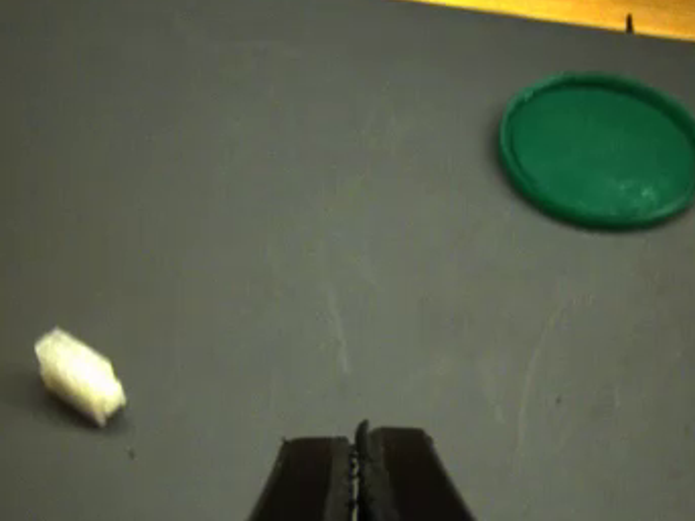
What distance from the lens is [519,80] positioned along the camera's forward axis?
417 mm

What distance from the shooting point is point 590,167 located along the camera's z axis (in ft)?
1.281

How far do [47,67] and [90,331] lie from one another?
108mm

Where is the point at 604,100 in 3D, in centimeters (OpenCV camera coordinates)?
(8.5, -5.2, 41.0)

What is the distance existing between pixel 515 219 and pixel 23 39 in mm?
174

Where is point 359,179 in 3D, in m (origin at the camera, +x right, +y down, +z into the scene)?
(0.004, -0.025, 0.384)

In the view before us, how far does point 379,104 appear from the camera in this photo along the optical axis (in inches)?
15.99

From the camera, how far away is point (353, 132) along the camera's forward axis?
1.304 feet

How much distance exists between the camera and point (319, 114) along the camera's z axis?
1.317ft

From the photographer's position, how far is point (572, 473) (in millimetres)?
320

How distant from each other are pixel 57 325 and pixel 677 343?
0.576ft

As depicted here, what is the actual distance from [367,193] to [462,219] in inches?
1.20

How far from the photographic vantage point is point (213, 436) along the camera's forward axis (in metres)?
0.325

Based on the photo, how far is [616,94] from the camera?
41.2 centimetres

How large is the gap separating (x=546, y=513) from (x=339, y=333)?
77 mm

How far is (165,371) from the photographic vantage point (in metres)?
0.337

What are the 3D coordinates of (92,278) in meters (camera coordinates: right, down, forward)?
(-0.074, 0.005, 0.356)

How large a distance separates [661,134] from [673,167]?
0.56 inches
